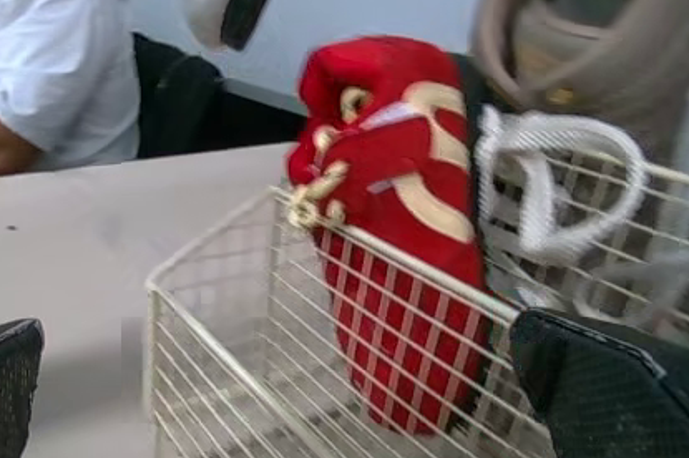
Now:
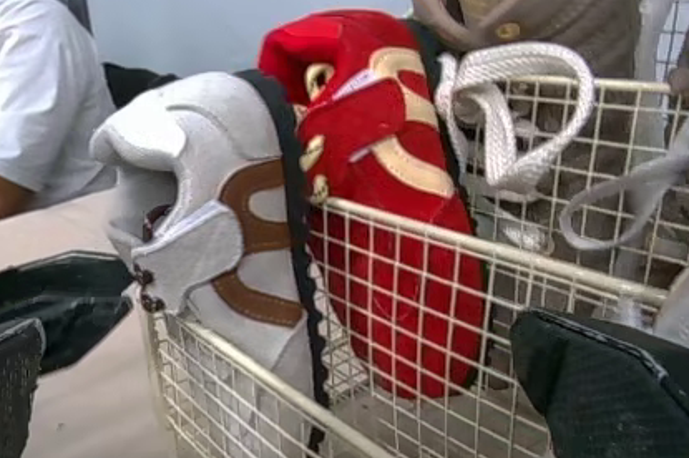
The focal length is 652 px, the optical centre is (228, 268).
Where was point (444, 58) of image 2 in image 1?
[488, 109]
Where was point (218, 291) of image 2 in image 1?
moved
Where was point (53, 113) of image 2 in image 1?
[75, 77]
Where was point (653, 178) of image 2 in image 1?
[678, 270]
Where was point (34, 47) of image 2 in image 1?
[66, 7]
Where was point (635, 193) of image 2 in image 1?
[655, 278]
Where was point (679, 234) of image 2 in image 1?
out of view
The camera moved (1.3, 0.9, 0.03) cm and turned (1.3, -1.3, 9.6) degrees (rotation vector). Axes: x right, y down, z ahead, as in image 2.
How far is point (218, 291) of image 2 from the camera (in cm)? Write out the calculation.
Same point in image 1: it moved, so can't triangulate
Depth by eye ≈ 22.8 cm
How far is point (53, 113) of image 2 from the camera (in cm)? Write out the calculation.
Same point in image 1: (75, 77)
Lens distortion: small
Without the rotation = (75, 77) rotated by (-1.3, 1.3, -9.6) degrees = (63, 120)
Disparity in x = 63 - 53 = 10 px
Pixels from centre = 63 - 228 = -165 px
Depth = (focal length * move right - pixels from centre * move ahead) / disparity = (652 * 1.3 - (-165) * 0.03) / 10 = (847.6 - (-4.95)) / 10 = 852.55 / 10 = 85.3 cm
